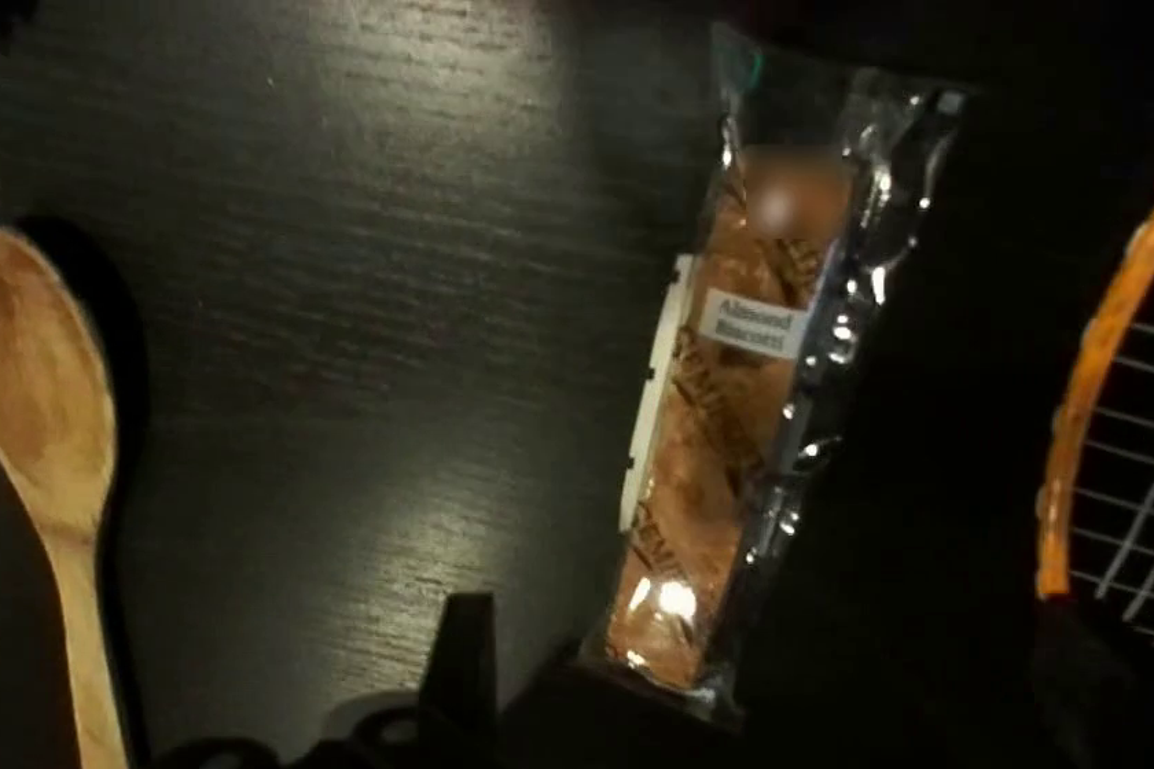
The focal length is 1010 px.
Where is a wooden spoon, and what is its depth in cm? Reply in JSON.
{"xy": [19, 338], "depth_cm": 25.9}
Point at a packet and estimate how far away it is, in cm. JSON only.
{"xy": [831, 128], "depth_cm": 19.7}
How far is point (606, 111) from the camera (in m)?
0.210
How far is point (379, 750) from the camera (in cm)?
11.2
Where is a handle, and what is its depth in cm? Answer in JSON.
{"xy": [69, 554], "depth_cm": 29.0}
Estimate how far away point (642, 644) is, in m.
0.251
